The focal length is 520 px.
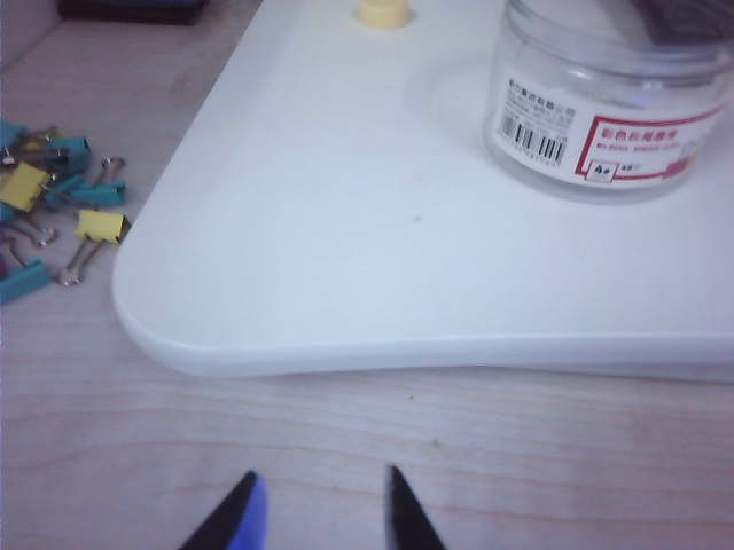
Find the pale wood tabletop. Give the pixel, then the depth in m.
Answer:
(343, 435), 0.198 m

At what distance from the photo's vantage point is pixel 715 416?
203 mm

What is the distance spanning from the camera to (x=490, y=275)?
0.20 m

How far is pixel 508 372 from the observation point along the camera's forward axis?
8.49 inches

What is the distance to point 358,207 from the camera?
227 millimetres

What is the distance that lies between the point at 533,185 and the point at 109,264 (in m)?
0.21

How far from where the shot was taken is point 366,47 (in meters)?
0.33

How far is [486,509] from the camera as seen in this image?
0.591ft

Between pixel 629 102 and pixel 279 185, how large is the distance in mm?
146

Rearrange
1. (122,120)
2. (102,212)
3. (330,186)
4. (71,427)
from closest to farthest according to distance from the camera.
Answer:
(71,427), (330,186), (102,212), (122,120)

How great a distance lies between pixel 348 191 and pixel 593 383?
0.13 metres

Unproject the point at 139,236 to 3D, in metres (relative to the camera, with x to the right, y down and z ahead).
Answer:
(-0.098, -0.016, 0.215)

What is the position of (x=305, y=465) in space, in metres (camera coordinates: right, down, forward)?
(-0.026, 0.069, 0.190)

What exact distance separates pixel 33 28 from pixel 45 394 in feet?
1.19

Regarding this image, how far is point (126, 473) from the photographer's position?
189 mm

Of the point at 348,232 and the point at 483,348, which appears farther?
the point at 348,232

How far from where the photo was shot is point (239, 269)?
20.3cm

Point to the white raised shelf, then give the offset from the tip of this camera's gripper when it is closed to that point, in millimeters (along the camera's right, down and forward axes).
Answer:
(343,229), offset (-5, -58, 123)

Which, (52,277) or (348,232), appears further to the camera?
(52,277)
